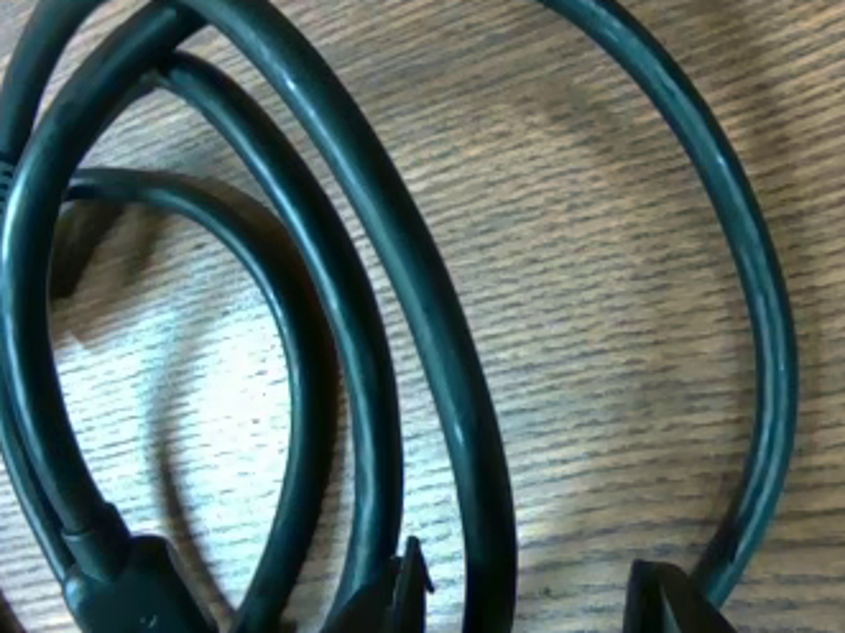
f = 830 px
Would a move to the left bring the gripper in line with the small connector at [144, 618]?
yes
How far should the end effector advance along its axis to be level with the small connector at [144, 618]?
Something like 0.020 m.
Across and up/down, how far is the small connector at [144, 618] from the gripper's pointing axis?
Move 0.059 m to the left and 0.025 m down.
